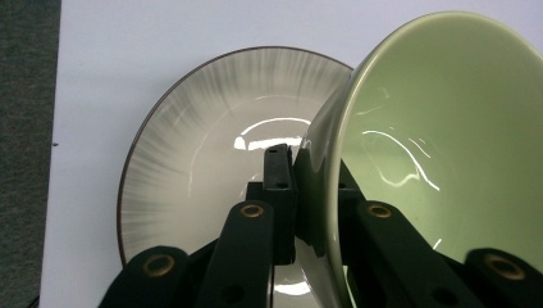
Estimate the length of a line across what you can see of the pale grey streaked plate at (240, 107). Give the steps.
Physical span ≈ 14.0 cm
Edges: (119, 242), (298, 50)
Span in pixels = √((298 − 119)² + (242 − 50)²) = 262 px
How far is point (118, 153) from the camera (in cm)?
15.3
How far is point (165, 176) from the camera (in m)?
0.144
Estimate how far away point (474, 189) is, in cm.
11.6
